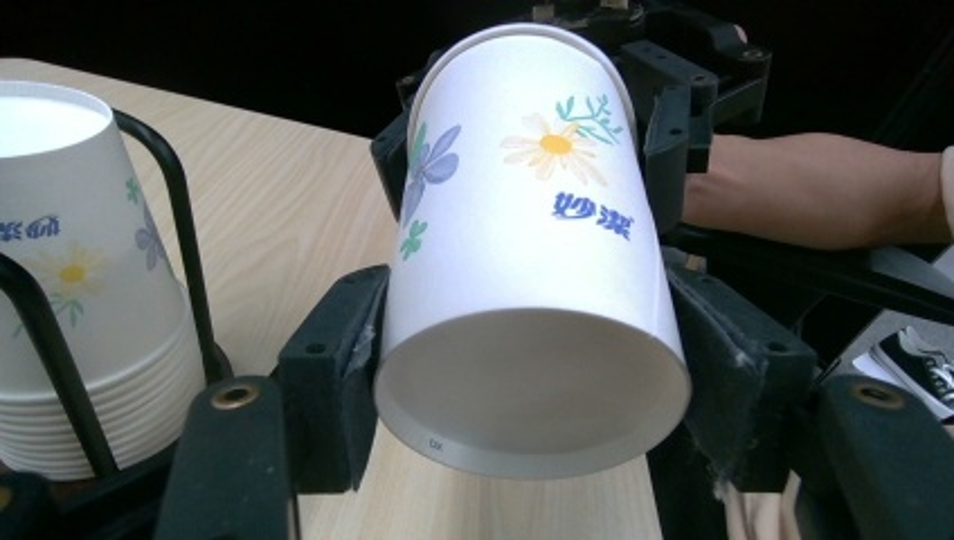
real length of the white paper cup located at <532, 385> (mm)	97
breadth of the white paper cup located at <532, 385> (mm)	48
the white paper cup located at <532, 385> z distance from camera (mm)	80
